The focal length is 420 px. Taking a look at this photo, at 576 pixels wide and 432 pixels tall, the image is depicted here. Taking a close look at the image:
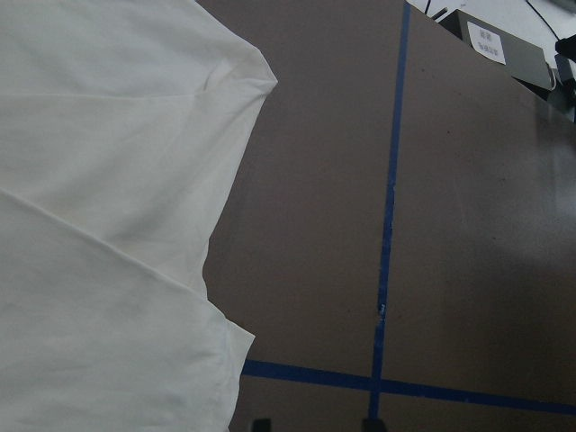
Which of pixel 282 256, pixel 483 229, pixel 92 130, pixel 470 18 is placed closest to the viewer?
pixel 92 130

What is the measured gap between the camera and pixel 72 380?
22.0 centimetres

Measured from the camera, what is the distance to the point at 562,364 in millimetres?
469

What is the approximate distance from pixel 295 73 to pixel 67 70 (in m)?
0.176

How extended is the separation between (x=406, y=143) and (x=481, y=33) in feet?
1.073

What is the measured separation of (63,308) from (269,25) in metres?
0.268

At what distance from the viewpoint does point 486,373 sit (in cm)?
40.0

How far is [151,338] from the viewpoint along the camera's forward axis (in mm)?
243

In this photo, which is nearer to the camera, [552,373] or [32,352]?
[32,352]

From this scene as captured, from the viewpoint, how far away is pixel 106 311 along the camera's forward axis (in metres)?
0.234

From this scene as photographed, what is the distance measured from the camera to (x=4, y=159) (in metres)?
0.230

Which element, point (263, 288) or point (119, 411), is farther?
point (263, 288)

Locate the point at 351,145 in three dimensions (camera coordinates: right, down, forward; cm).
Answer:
(5.6, -6.5, 37.1)

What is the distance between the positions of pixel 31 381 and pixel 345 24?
0.377 m

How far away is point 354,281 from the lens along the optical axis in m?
0.340

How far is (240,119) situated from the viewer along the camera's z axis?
31.4 centimetres

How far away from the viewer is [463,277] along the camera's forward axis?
411 millimetres

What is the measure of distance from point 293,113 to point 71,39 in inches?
6.53

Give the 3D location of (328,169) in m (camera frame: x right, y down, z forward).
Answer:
(0.033, -0.041, 0.352)

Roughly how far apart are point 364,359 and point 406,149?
203mm

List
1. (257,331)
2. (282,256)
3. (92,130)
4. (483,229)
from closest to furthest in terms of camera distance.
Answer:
(92,130)
(257,331)
(282,256)
(483,229)

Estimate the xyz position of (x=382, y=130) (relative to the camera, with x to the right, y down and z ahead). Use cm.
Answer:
(9.0, -8.4, 39.7)

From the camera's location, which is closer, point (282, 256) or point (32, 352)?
point (32, 352)
